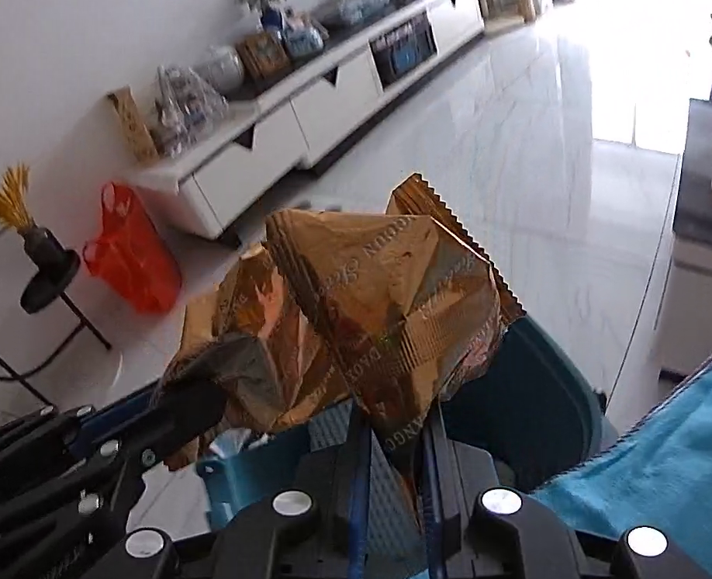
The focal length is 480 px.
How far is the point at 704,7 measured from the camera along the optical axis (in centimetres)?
222.5

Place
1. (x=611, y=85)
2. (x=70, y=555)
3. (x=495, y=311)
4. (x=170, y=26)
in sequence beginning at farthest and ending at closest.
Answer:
(x=611, y=85) > (x=170, y=26) > (x=495, y=311) > (x=70, y=555)

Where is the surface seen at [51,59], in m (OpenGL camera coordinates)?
(-1.035, 0.765, -1.219)

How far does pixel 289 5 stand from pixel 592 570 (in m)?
2.302

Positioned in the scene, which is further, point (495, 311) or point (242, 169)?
point (242, 169)

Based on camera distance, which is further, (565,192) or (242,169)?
(242,169)

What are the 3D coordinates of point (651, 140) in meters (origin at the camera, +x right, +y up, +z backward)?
(1.067, 0.552, -1.437)

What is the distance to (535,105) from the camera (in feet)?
5.895

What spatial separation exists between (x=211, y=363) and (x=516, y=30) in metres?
3.101

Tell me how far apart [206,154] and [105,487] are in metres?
1.468

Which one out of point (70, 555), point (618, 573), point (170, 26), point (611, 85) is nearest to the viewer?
point (618, 573)

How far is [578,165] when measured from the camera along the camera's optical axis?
4.710ft

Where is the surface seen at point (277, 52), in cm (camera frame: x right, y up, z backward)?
(-31.8, 91.6, -167.0)

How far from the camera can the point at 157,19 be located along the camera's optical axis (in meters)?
1.462

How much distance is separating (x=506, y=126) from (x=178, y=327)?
141.0 centimetres

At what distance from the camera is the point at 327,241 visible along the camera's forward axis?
116mm

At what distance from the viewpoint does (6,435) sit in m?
0.141

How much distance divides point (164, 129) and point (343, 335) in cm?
159.1

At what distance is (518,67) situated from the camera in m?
2.135

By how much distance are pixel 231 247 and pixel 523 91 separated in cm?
142.3

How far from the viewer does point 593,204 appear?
4.209 ft

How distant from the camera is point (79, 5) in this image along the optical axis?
122.3cm

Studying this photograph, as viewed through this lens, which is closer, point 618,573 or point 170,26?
point 618,573
